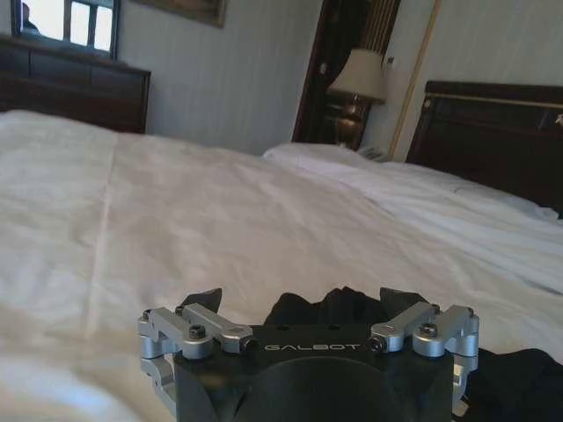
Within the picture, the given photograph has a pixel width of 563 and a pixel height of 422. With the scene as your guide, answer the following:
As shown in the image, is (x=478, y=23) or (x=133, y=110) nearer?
(x=478, y=23)

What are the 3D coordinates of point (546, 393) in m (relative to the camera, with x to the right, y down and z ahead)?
(0.275, 0.186, 0.358)

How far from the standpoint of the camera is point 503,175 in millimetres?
1738

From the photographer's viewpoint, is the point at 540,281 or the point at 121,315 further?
the point at 540,281

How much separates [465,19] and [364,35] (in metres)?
0.91

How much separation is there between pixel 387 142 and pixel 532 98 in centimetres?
97.8

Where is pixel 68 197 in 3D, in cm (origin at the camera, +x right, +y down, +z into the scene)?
(-36.7, -3.0, 59.0)

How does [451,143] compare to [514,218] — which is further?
[451,143]

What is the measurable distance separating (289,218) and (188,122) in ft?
9.32

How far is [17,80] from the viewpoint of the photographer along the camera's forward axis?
7.494 ft

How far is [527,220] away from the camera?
0.91 m

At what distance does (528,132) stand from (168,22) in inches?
110.09

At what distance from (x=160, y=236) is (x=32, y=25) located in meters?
2.99

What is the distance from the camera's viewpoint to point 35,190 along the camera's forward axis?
60.2 cm

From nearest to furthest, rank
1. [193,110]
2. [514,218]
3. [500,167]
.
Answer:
1. [514,218]
2. [500,167]
3. [193,110]

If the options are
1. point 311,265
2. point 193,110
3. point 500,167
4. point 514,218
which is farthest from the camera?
point 193,110

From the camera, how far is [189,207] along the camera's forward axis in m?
0.68

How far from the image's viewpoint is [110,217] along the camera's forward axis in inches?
21.31

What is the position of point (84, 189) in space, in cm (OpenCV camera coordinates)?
(-36.6, -4.7, 63.6)

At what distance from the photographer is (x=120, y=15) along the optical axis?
9.046 feet

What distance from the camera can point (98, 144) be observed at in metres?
0.98

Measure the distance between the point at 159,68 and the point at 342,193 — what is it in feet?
8.54

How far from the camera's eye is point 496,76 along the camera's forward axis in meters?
1.83
